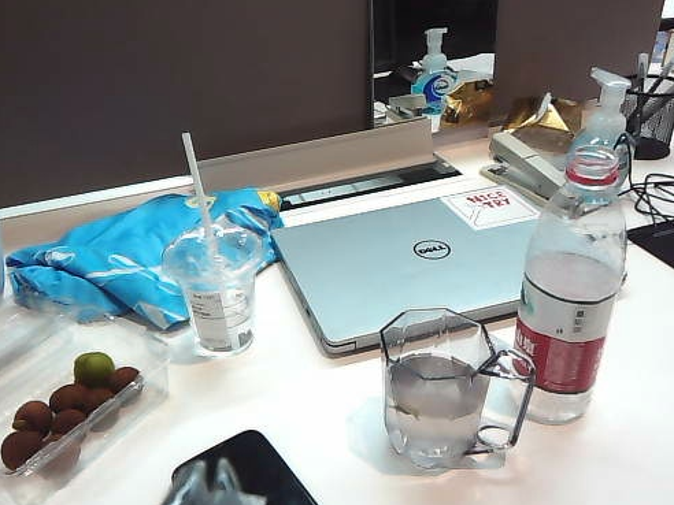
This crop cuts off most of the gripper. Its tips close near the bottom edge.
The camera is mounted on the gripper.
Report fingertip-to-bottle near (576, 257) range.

0.404 metres

